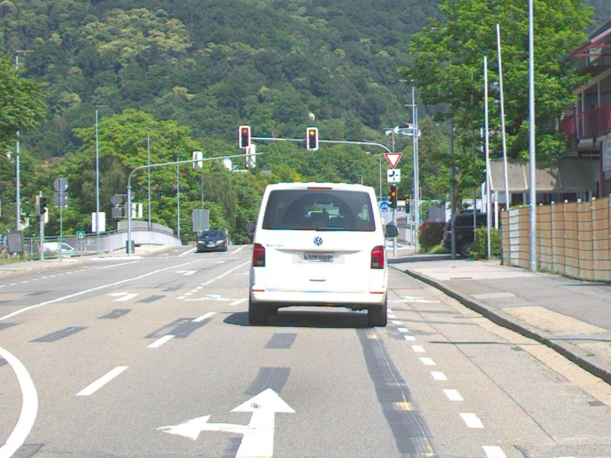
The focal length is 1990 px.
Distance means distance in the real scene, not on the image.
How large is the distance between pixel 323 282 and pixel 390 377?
6106 mm

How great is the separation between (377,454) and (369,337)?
13.8 meters

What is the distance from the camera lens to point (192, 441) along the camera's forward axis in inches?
563

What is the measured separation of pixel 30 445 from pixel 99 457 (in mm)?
754

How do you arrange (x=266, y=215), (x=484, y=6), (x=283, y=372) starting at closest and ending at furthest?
(x=283, y=372) < (x=266, y=215) < (x=484, y=6)

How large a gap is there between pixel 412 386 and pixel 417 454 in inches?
209

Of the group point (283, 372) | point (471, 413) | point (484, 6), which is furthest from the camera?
point (484, 6)

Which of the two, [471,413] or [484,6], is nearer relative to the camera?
[471,413]

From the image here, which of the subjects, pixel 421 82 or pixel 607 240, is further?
pixel 421 82

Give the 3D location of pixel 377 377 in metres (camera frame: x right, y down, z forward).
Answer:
(0.73, 1.49, 20.14)

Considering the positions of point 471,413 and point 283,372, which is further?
point 283,372

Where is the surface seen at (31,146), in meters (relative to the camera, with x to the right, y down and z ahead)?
(-9.85, -2.95, 71.92)

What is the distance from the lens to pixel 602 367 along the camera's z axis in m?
20.4

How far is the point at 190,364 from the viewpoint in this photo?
2132cm

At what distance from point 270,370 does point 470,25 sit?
53830 mm

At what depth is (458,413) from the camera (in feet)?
53.6

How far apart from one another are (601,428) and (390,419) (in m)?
1.66

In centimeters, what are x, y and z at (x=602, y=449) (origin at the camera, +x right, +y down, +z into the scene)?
(210, 155, 1403)

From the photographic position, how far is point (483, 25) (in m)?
71.8

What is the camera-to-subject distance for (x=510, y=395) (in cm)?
1832

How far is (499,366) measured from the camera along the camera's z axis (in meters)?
21.9

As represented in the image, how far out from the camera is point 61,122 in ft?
243

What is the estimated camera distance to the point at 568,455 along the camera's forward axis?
1369 centimetres
